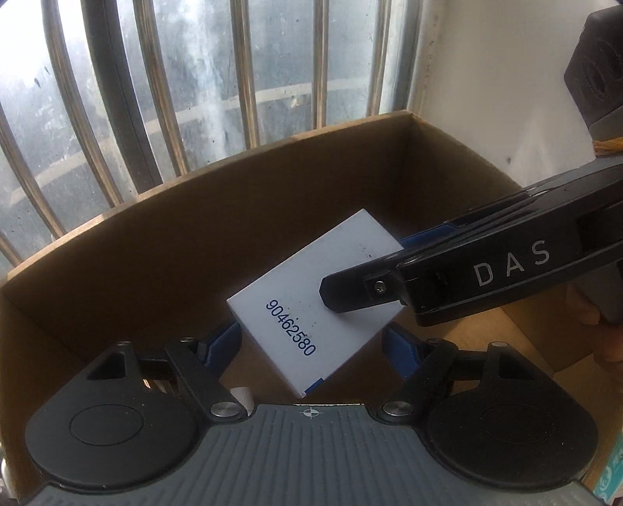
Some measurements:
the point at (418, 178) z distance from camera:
26.2 centimetres
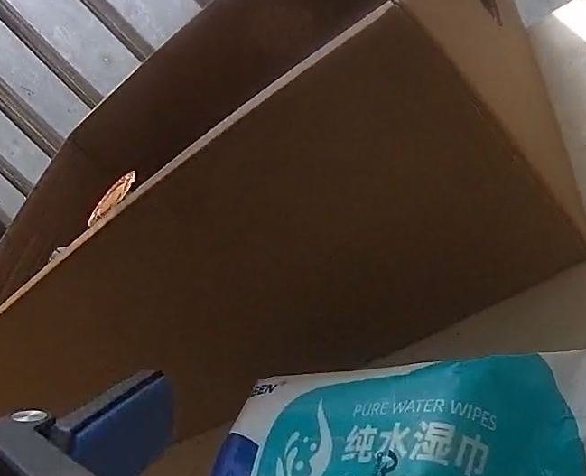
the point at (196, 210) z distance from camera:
23.0 centimetres
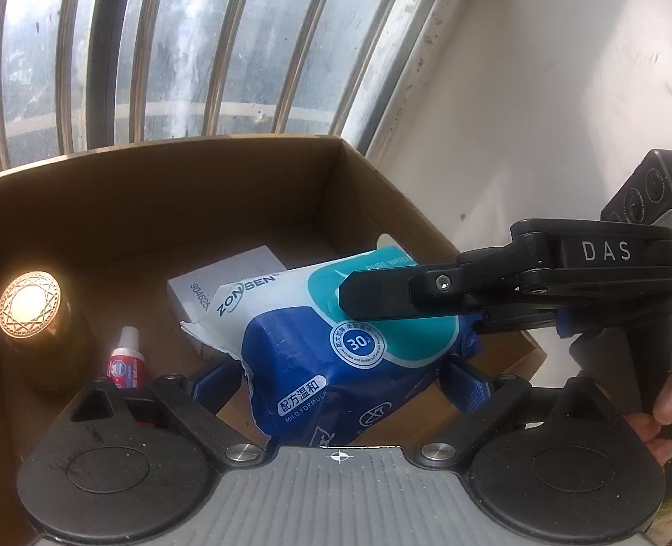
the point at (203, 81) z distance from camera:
32.5 centimetres
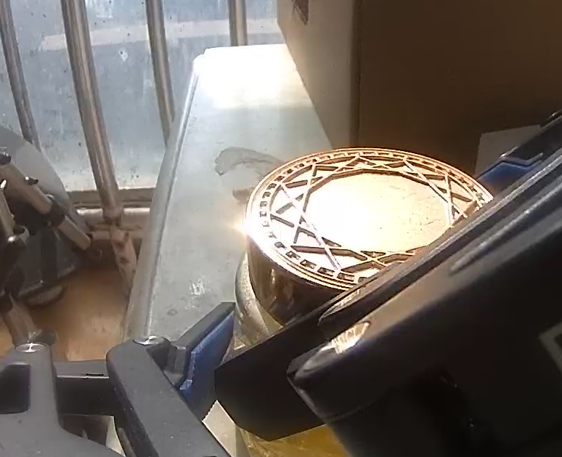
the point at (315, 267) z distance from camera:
9.3 centimetres
